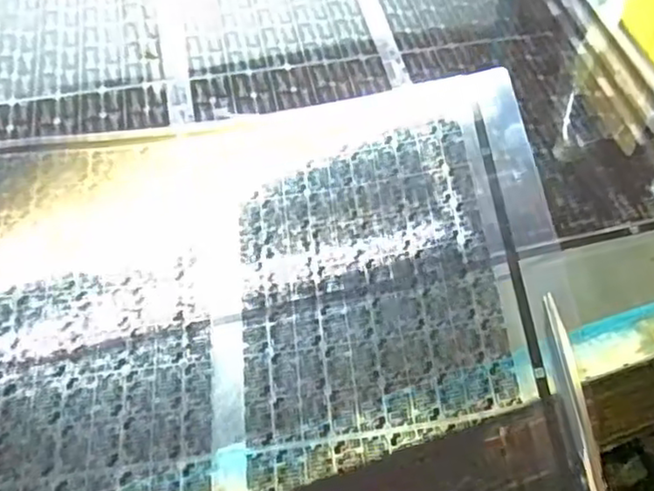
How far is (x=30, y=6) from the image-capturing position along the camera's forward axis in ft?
1.288

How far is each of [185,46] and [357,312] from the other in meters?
0.193

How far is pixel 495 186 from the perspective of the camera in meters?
0.284

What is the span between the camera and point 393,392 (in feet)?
0.869

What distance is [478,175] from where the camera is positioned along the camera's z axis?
28.7cm

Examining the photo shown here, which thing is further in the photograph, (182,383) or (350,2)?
(350,2)

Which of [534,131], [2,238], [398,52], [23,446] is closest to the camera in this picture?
[23,446]

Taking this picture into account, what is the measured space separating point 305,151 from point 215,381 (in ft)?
0.362

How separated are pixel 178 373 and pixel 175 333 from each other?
17mm

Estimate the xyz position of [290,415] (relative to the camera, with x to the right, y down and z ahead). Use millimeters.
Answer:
(-12, 63, 262)

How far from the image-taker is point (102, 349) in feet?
0.904

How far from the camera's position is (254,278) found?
289mm

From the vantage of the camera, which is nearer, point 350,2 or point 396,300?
point 396,300

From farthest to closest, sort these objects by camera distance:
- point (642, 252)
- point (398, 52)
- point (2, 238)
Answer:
point (642, 252)
point (398, 52)
point (2, 238)

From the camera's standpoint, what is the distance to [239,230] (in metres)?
0.298

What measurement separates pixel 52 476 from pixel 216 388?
6.1 centimetres

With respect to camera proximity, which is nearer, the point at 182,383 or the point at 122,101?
the point at 182,383

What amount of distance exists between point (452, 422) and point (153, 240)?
147 mm

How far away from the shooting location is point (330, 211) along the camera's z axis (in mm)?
297

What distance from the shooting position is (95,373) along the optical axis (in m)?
0.271

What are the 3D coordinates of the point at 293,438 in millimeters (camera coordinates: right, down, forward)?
(-11, 71, 258)

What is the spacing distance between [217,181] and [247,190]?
0.049 ft

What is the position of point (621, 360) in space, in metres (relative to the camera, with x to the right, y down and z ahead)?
(0.128, 0.049, 0.278)
